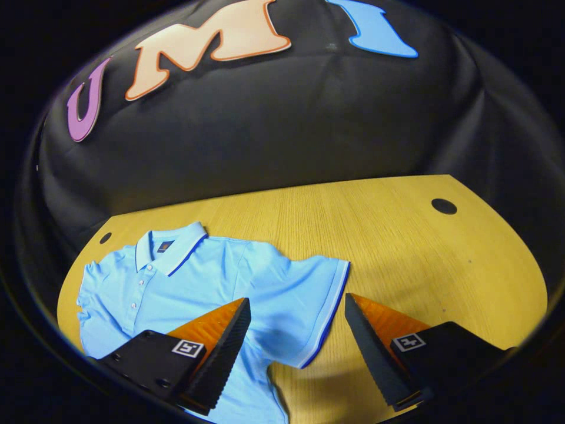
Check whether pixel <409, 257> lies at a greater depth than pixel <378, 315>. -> yes
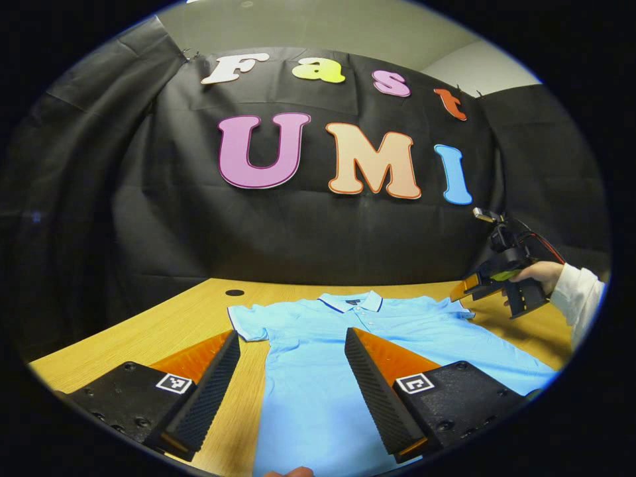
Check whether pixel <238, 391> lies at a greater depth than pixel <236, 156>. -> no
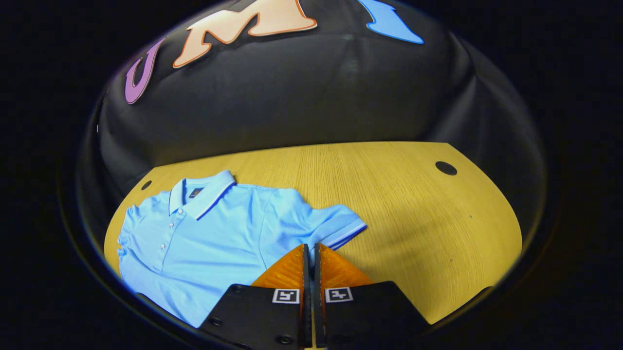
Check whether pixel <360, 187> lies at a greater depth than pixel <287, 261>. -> yes
